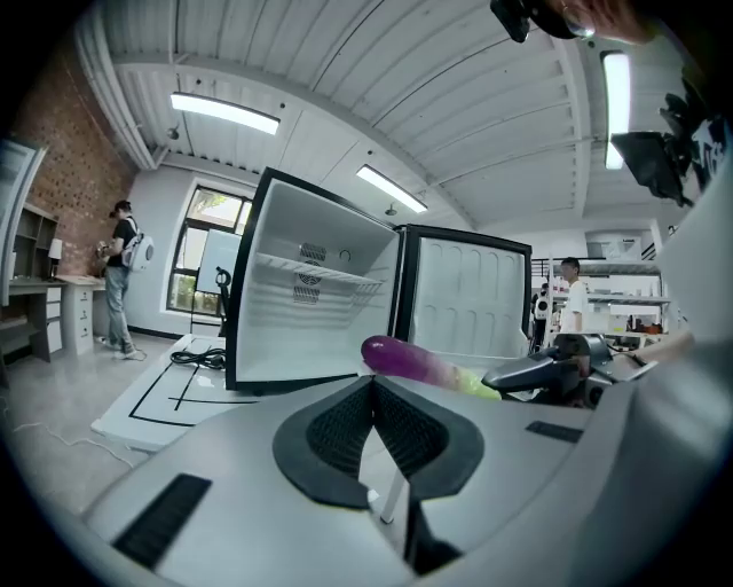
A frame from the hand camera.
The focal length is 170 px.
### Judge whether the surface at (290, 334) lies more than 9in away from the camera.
Yes

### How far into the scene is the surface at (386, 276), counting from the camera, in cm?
About 54cm

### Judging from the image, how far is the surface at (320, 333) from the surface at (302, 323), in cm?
About 7cm

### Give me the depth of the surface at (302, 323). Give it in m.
About 0.57m

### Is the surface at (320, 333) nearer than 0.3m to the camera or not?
No

